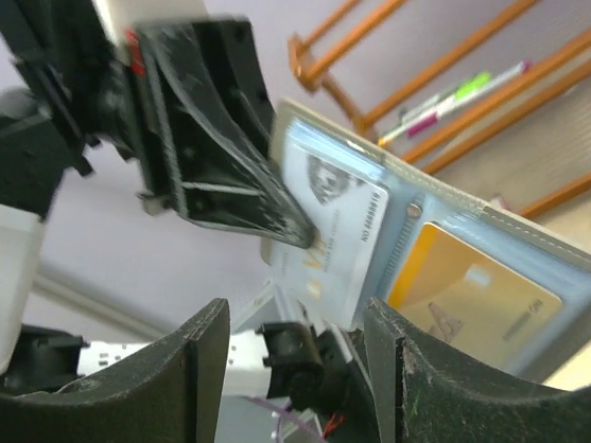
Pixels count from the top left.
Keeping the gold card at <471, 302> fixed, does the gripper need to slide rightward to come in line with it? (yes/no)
Yes
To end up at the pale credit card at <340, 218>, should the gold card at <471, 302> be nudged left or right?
Left
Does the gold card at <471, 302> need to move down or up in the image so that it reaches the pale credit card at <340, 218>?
Up
